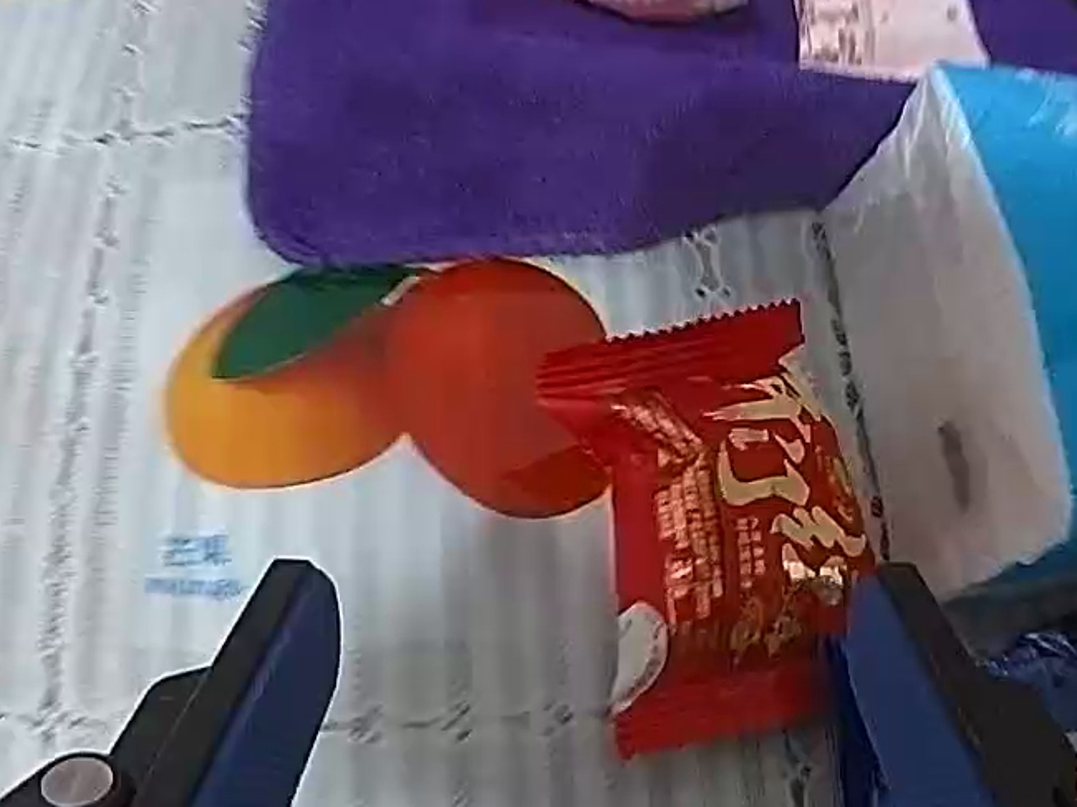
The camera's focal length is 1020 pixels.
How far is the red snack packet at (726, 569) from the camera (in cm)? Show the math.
Physical size ~ 6.7 cm
Edge pixels: (673, 331), (762, 729)
Size in the image = sqrt((762 - 673)**2 + (729 - 331)**2) = 408 px
Depth = focal length * physical size / size in the image = 1020 * 6.7 / 408 = 16.8 cm
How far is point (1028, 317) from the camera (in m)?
0.14
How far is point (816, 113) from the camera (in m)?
0.19
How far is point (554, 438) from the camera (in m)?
0.18
